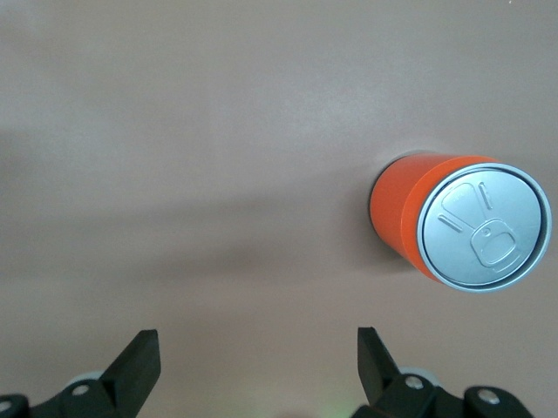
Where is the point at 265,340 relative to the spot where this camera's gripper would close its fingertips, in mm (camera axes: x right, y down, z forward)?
(-20, 198, 501)

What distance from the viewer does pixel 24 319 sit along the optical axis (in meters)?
0.662

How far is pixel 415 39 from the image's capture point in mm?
553

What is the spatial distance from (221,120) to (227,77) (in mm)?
73

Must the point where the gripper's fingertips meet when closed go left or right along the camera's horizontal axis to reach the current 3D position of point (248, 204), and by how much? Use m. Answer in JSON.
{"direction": "left", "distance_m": 0.048}

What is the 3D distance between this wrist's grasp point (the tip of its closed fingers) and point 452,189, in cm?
33.7

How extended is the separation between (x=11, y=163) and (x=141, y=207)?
24.4cm

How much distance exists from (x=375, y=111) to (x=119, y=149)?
453mm

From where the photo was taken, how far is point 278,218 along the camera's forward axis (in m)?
0.616

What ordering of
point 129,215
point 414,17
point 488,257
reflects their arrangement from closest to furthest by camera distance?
point 488,257 < point 414,17 < point 129,215

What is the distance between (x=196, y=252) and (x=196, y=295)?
0.288 feet

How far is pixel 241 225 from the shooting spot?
0.620 metres

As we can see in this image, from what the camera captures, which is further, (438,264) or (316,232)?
(316,232)

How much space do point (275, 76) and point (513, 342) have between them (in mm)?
680

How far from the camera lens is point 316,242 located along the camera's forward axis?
0.624 meters

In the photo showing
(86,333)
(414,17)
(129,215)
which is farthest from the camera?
(86,333)

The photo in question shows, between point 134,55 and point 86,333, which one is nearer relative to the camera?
point 134,55

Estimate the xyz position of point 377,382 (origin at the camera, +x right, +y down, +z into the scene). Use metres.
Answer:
(0.035, 0.063, 0.122)

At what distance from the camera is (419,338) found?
0.658 m

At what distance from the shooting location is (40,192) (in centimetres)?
61.1

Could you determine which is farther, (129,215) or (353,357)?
(353,357)

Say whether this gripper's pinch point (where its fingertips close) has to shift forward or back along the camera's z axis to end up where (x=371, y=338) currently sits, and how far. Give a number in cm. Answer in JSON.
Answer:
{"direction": "back", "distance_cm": 2.8}

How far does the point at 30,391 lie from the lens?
69.5cm

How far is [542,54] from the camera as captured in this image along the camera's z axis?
554mm

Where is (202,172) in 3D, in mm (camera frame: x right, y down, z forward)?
(-140, -67, 601)

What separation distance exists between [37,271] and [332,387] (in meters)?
0.623

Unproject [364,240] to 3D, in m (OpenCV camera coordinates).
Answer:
(0.153, 0.056, 0.622)
